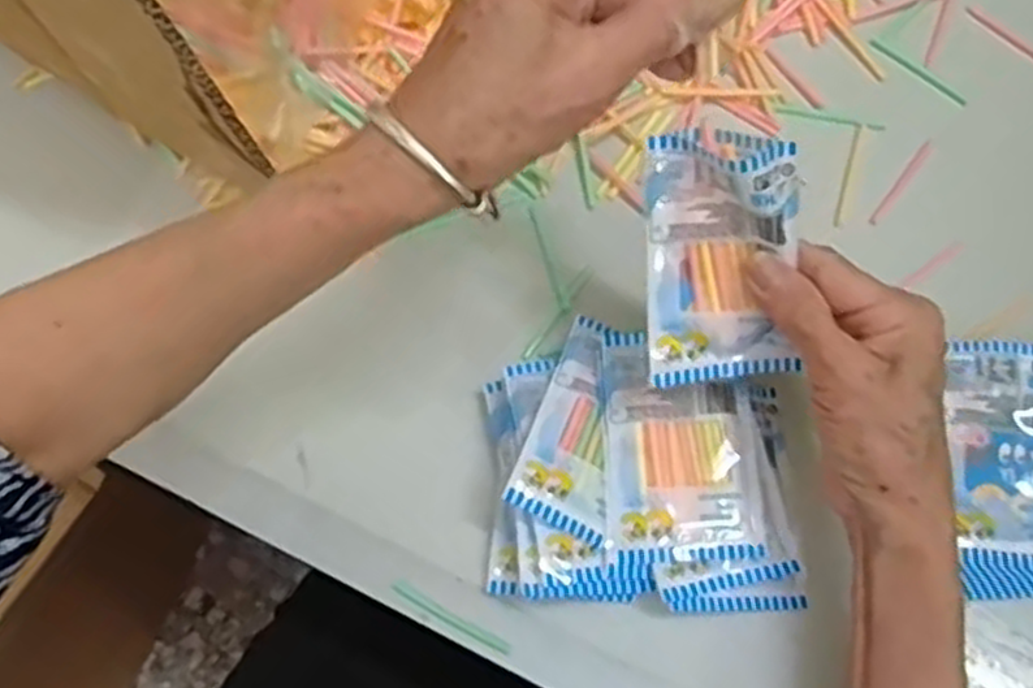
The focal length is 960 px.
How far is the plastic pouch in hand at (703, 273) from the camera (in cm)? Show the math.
Edge pixels: (722, 130), (720, 381)
Actual span ≈ 10.0 cm
Span in pixels = √((722 − 720)² + (381 − 130)²) = 251 px
Depth = focal length × actual span ÷ span in pixels = 960 × 10.0 ÷ 251 = 38.2 cm
